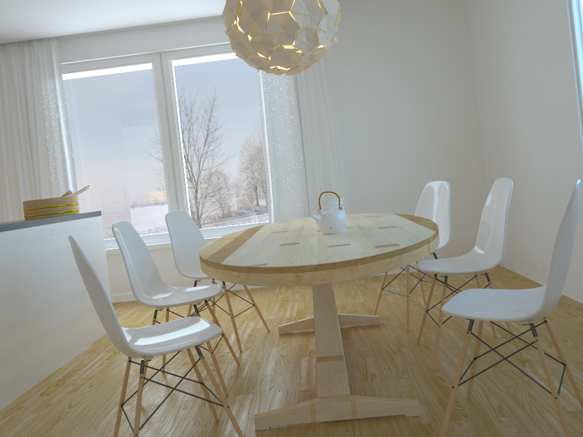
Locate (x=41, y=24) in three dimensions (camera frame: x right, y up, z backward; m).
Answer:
(-2.28, 1.78, -4.59)

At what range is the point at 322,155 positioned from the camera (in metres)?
4.95

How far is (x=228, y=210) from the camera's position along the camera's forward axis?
5214 mm

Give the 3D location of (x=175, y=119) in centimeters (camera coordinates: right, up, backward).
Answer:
(-118, 101, -516)

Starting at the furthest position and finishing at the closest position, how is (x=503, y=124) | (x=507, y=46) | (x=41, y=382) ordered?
1. (x=503, y=124)
2. (x=507, y=46)
3. (x=41, y=382)

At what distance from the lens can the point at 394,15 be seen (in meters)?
4.90

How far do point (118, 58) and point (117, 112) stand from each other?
21.4 inches

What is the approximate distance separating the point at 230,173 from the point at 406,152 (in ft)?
5.78

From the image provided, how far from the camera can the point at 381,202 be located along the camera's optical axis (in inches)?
198

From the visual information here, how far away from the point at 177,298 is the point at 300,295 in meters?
1.93

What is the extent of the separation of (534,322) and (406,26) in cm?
307

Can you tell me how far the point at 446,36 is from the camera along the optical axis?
4.88 m

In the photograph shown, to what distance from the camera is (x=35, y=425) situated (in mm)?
2475

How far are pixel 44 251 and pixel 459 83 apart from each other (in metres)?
3.91

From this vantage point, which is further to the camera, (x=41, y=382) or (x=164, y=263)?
(x=164, y=263)

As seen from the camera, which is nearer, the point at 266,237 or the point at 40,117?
the point at 266,237

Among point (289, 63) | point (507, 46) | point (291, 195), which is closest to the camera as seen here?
point (289, 63)

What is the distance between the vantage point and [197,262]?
358 cm

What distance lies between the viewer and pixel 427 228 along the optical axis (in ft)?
7.54

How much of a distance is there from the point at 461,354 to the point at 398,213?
3.23 m

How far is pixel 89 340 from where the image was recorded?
3.75 meters

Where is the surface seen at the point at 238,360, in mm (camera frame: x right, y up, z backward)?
(-308, -830, -3054)
